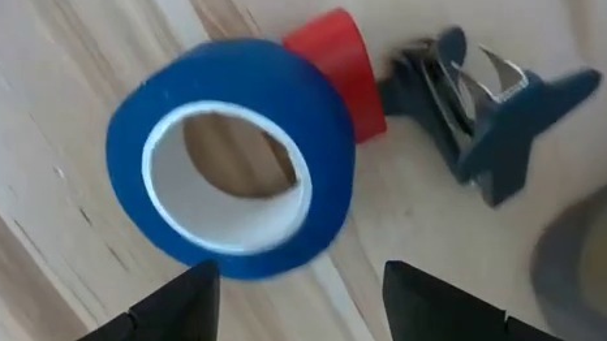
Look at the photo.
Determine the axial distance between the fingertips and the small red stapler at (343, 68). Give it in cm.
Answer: about 2.4 centimetres
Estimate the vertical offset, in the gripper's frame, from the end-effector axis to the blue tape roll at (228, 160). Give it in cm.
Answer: 2.4 centimetres up
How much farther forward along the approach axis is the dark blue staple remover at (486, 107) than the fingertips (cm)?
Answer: about 0.5 centimetres
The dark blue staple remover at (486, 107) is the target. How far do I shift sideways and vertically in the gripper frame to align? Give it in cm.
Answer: 4.2 centimetres right / 4.5 centimetres up
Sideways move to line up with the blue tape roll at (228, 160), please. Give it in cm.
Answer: 2.3 centimetres left
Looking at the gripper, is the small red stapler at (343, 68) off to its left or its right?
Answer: right
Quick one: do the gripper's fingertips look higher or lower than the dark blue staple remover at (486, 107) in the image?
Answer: lower
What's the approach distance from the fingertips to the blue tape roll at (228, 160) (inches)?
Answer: about 1.6 inches
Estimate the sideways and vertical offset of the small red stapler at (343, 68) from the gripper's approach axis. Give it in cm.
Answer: 1.0 centimetres right / 5.4 centimetres up
